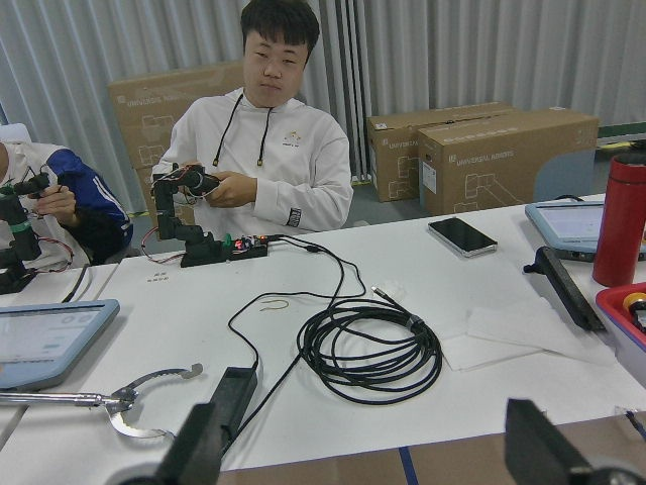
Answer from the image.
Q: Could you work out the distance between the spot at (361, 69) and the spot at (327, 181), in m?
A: About 1.93m apart.
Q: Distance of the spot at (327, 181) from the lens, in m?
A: About 1.36m.
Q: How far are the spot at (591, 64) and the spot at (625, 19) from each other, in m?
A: About 0.32m, straight-line.
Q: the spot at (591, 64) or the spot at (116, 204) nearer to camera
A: Looks like the spot at (116, 204).
